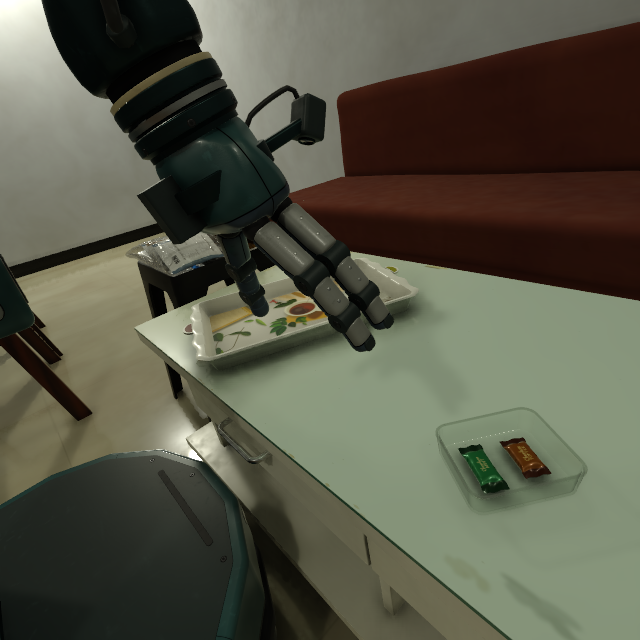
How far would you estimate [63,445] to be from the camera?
1117mm

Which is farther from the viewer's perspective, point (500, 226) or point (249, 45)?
point (249, 45)

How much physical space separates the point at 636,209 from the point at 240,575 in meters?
1.036

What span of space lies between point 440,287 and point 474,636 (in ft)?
1.634

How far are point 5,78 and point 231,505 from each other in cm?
361.4

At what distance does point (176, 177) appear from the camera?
192 millimetres

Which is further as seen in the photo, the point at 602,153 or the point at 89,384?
the point at 89,384

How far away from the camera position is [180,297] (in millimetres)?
877

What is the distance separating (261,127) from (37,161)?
1811mm

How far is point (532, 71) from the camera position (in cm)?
120.8

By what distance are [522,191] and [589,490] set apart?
1.038 m

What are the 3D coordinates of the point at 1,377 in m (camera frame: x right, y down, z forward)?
(-1.327, 0.240, 1.561)

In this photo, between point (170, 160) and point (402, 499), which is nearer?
point (170, 160)

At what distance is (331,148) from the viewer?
88.99 inches

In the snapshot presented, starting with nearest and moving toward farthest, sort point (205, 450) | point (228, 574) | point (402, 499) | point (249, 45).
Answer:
point (402, 499) → point (228, 574) → point (205, 450) → point (249, 45)

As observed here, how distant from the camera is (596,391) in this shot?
1.329 ft

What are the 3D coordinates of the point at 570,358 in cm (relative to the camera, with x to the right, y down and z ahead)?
(30.7, 4.7, 45.9)

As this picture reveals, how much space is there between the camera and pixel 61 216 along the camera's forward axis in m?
3.109

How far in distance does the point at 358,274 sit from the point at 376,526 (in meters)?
0.224

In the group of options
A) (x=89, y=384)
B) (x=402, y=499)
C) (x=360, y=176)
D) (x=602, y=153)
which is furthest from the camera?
(x=360, y=176)

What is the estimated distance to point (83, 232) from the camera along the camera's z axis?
324.0 cm

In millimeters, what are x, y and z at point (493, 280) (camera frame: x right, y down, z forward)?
(313, -71, 677)

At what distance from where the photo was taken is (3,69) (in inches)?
105.09
